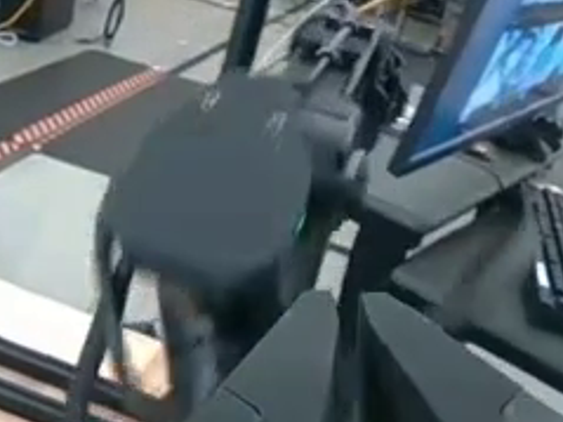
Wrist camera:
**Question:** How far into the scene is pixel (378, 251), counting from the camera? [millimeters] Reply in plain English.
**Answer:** Along the camera's viewing axis, pixel (378, 251) is 1063 millimeters out.

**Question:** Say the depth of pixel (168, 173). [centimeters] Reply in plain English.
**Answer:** The range from the camera to pixel (168, 173) is 24.7 centimeters.

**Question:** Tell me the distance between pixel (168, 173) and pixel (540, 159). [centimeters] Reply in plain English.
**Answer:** Pixel (540, 159) lies at a distance from pixel (168, 173) of about 123.9 centimeters.

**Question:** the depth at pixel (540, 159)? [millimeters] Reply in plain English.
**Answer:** The camera is separated from pixel (540, 159) by 1376 millimeters.

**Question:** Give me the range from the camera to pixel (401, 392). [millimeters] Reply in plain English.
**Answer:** The camera sees pixel (401, 392) at a depth of 78 millimeters.

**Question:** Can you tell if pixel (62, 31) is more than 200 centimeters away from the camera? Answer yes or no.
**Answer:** yes

